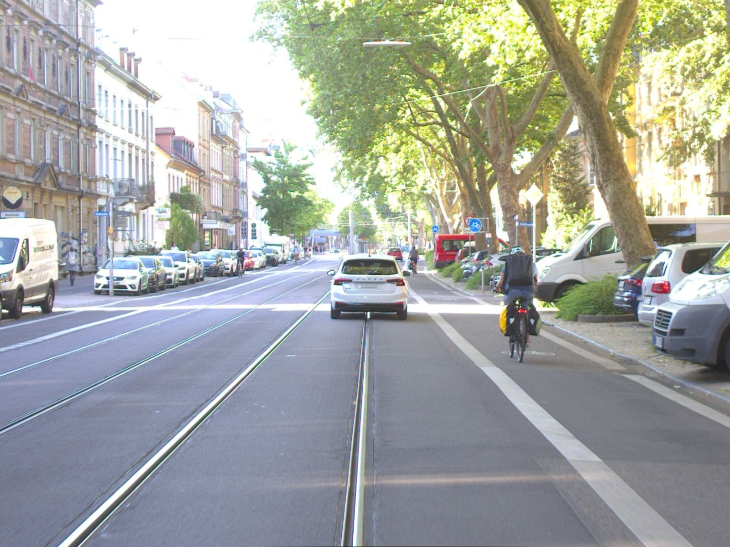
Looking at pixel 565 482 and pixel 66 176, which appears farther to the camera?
pixel 66 176

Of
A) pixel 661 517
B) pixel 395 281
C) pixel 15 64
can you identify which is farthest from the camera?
pixel 15 64

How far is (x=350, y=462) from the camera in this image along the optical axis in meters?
11.1

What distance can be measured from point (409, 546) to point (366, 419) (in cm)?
609

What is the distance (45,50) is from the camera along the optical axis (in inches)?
2820

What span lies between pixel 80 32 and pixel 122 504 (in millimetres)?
71310

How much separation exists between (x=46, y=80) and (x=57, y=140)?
121 inches

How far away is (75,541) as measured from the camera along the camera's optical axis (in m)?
8.29

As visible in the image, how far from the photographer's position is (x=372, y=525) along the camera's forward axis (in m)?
8.62

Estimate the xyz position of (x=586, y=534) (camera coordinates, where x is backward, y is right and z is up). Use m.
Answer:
(-8.51, 1.21, -1.41)

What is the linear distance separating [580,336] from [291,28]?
33.0 metres

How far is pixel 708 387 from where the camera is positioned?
60.2 feet

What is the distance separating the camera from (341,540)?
323 inches

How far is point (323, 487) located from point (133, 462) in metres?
1.91

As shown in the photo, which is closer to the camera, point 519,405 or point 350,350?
point 519,405

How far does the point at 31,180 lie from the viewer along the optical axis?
220 feet

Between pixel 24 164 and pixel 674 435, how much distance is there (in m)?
56.0

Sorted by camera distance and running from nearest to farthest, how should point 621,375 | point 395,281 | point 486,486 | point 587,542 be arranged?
point 587,542, point 486,486, point 621,375, point 395,281

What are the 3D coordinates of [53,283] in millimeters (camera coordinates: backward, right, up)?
(-41138, -8178, -261)

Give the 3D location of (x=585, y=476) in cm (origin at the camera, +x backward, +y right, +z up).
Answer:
(-1059, 149, -137)

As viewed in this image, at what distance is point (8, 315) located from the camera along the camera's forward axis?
3683cm

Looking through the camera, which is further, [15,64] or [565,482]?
[15,64]

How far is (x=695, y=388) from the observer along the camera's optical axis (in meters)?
18.5
